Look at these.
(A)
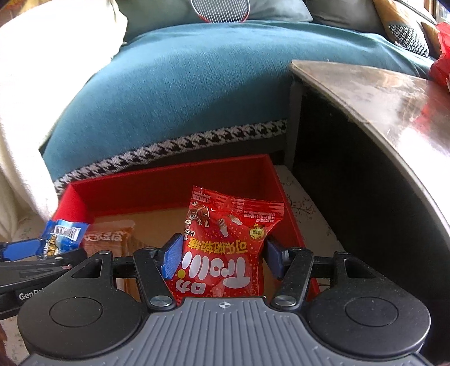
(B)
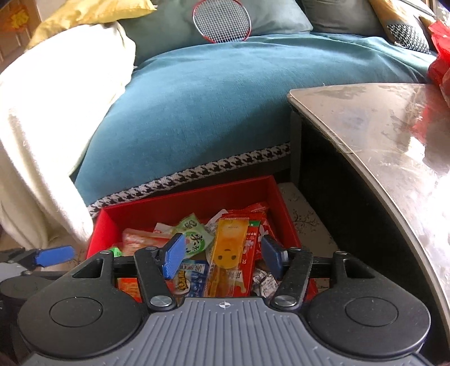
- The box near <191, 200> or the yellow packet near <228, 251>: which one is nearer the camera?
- The yellow packet.
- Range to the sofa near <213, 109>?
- 268 mm.
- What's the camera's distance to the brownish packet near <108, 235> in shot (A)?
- 236 mm.
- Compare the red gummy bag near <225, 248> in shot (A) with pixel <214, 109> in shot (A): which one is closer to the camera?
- The red gummy bag near <225, 248> in shot (A).
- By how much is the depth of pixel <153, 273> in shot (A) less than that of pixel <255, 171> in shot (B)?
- 257 mm.
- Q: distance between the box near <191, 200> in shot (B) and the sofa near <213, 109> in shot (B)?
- 133 mm.
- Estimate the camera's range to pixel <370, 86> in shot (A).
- 174 mm.
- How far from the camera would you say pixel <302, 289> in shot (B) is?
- 62 mm.
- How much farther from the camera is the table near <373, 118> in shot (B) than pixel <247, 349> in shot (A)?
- 154 mm.
